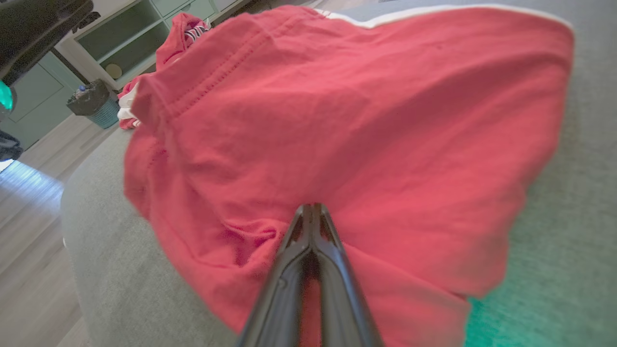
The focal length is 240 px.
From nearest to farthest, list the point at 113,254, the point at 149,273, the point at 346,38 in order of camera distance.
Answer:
the point at 346,38, the point at 149,273, the point at 113,254

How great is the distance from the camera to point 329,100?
0.094 metres

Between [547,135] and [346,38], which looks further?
[346,38]

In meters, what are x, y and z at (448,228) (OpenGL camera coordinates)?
(0.044, -0.011, -0.074)

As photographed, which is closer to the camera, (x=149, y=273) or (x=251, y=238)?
(x=251, y=238)

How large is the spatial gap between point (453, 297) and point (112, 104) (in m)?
2.002

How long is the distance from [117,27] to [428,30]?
7.186 feet

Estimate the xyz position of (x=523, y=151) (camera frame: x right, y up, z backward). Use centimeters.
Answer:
(7.0, 1.4, -7.5)

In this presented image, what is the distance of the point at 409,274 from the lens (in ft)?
0.236

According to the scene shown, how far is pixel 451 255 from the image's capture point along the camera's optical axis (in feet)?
0.235

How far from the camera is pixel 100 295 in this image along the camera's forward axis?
17.7cm

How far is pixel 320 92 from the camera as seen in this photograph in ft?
0.313

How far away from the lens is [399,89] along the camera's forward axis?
9.1 cm

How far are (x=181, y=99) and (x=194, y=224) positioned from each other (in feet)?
0.183

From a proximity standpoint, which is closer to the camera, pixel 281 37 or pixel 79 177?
pixel 281 37

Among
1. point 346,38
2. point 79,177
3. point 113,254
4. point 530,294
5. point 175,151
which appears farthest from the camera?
point 79,177

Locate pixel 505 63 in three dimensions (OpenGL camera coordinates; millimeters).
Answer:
(73, 48, -85)

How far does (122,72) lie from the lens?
158.6 cm

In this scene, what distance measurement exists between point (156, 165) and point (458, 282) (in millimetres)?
125

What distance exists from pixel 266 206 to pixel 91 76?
6.724 feet

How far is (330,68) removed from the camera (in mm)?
108

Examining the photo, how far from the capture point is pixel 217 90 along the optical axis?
104 mm
